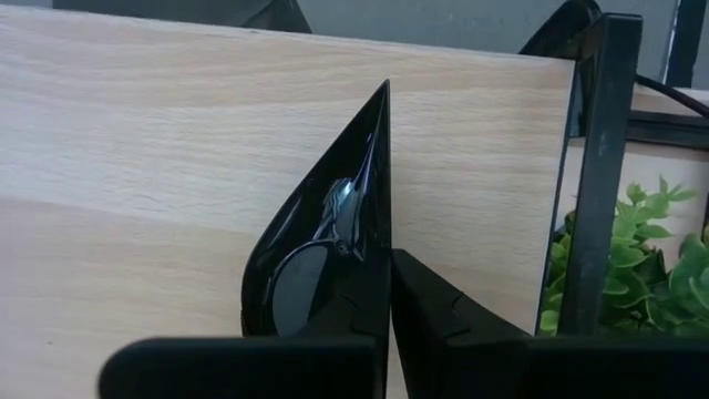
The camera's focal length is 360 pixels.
Depth check: is the spot at (x=132, y=44) in front of the spot at (x=322, y=211) from the camera's point of view?
No
Would you say the black plate @ (x=331, y=232) sits under 3 inches away from the camera?
No
Along the viewing direction, how far away is the spot at (x=51, y=324) in inches?
Approx. 6.7 inches
Which is closest to the camera between the spot at (x=466, y=106) and the black shelf leg @ (x=594, y=166)?
The black shelf leg @ (x=594, y=166)
Kindly provide the distance between the spot at (x=132, y=44) and the black shelf leg @ (x=594, y=166). Give it in inches.
Approx. 7.7 inches
